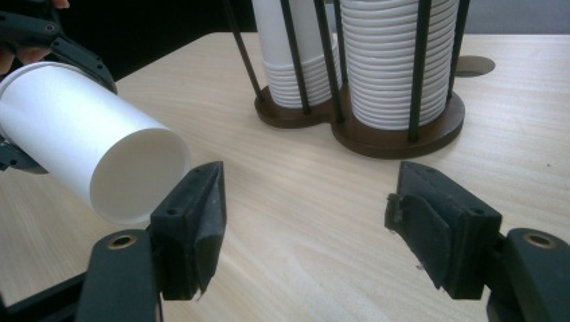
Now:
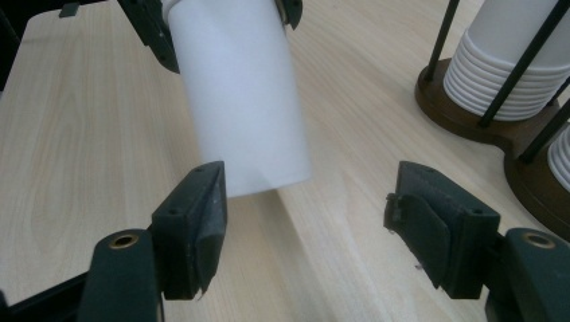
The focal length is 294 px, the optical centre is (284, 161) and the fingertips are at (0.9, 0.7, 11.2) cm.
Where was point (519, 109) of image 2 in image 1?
[320, 92]
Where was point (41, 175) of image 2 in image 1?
out of view
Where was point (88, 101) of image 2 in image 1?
out of view
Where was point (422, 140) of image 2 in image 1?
[274, 143]
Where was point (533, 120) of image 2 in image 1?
[332, 95]
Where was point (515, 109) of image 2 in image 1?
[318, 93]
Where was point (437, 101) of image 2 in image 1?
[273, 112]
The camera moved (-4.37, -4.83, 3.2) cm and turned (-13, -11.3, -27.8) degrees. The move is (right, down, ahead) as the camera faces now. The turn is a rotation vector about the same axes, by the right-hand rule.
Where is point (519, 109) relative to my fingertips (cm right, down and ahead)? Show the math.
Match in image 1: (320, 92)
Lens distortion: small
Corrected for the turn = (320, 92) rotated by (13, 11.3, 27.8) degrees = (434, 57)
Shift in x = 434 - 519 = -85 px
Pixels from centre = 434 - 284 = 150 px
Depth = (focal length * move right - pixels from centre * move ahead) / shift = (294 * (-4.37) - 150 * 3.2) / (-85) = (-1284.78 - 480) / (-85) = -1764.78 / (-85) = 20.8 cm
Right of the camera: about 16.9 cm
Down from the camera: about -3.7 cm
From the fingertips = (right, down, depth) - fingertips = (16.9, -3.7, 20.8) - (0.9, 0.7, 11.2) = (16.0, -4.4, 9.6) cm
Is that point where the fingertips would close? no
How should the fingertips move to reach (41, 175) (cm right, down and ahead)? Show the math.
Match in image 1: out of view, so can't triangulate
Estimated depth: about 21.9 cm
Right of the camera: about -18.4 cm
Down from the camera: about 1.1 cm
From the fingertips = (right, down, depth) - fingertips = (-18.4, 1.1, 21.9) - (0.9, 0.7, 11.2) = (-19.3, 0.4, 10.7) cm
Is that point where the fingertips would close? no
